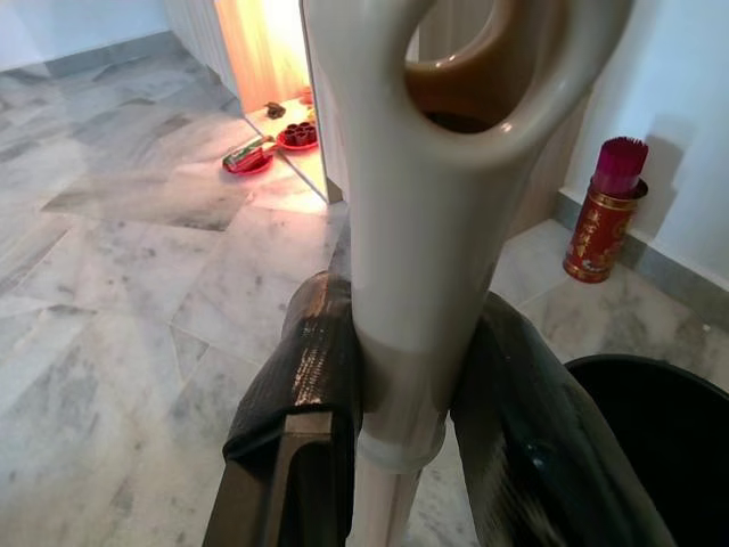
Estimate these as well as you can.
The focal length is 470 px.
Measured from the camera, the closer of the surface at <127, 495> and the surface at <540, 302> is the surface at <127, 495>.
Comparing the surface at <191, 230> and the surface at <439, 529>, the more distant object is the surface at <191, 230>.
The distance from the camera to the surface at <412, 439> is 9 centimetres.
